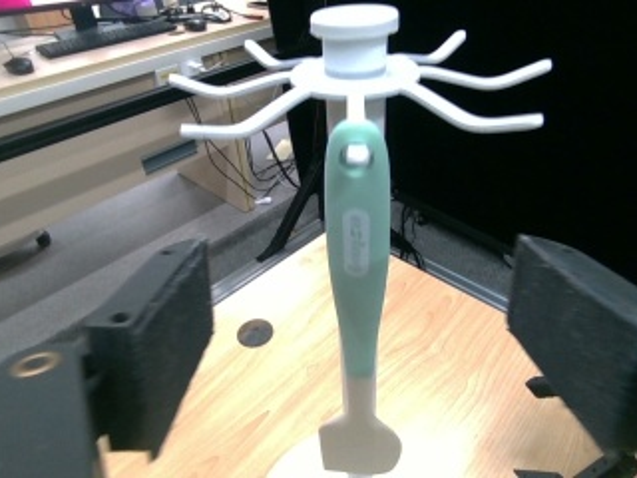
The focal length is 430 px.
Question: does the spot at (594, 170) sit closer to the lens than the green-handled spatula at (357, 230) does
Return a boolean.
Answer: False

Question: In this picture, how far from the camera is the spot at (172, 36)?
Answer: 1.51 meters.

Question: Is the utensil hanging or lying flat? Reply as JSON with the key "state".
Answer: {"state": "hanging"}

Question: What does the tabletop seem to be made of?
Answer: Light wood or wood laminate.

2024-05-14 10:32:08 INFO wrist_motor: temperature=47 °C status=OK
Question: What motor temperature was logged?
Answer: 47 °C

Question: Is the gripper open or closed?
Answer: It's open.

